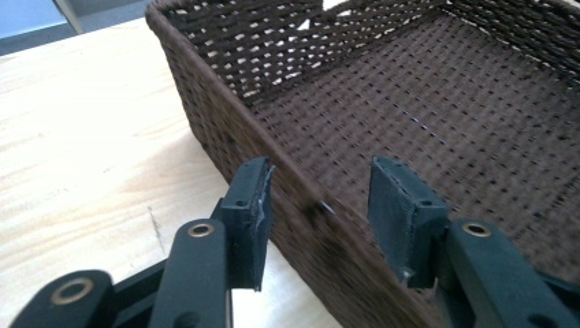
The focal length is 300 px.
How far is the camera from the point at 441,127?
0.959ft

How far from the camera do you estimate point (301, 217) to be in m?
0.15

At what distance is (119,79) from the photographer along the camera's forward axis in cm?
31.8

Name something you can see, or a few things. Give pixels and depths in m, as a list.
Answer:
- wall (205, 116): 0.210 m

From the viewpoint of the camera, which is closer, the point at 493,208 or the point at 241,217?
the point at 241,217

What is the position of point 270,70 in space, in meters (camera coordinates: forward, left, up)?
(0.288, 0.018, 0.091)

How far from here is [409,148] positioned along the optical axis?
0.28 m

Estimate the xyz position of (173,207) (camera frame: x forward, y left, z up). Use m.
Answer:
(0.245, 0.096, -0.036)

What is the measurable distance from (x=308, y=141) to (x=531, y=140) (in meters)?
0.22

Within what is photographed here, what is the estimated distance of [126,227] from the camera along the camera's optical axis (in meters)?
0.23

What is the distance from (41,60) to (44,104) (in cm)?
7.1

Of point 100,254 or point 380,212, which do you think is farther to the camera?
point 100,254

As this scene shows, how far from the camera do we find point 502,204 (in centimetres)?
25.2

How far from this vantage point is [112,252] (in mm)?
224

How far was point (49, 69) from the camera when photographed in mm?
322

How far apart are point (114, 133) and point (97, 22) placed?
1.35 m

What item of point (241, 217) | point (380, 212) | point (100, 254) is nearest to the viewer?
point (241, 217)

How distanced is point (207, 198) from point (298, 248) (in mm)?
101
